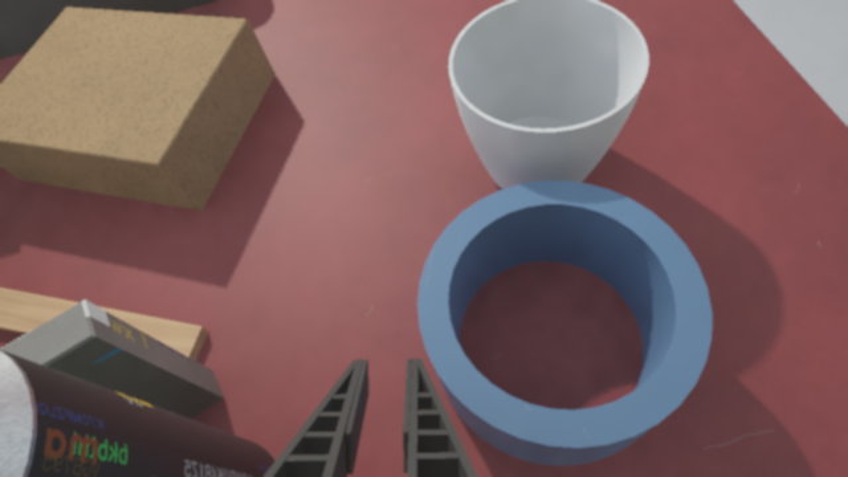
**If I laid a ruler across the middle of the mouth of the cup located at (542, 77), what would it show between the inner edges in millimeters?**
76mm

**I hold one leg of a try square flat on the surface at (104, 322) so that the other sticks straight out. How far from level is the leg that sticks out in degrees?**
0 degrees

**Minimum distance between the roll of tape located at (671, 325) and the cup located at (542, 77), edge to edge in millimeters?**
11mm

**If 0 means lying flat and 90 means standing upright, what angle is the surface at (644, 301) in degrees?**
90 degrees

